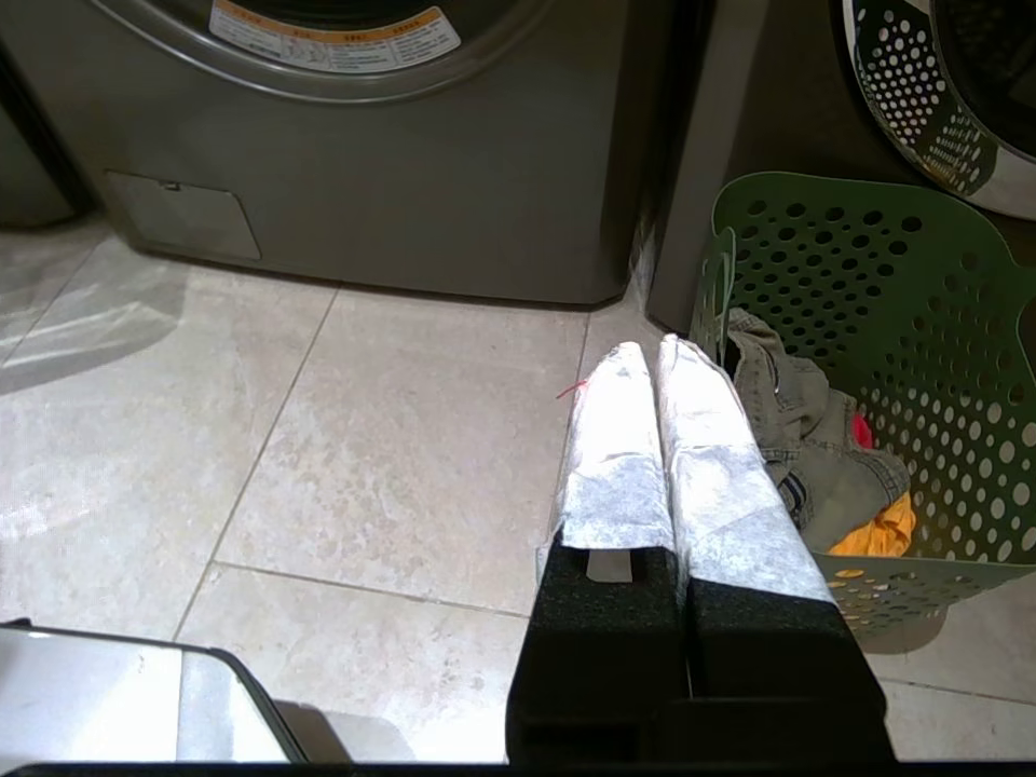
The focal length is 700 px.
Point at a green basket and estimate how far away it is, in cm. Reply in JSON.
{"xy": [872, 268], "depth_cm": 75.0}
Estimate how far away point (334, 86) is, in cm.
70.7
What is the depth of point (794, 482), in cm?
66.8
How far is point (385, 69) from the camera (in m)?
0.699
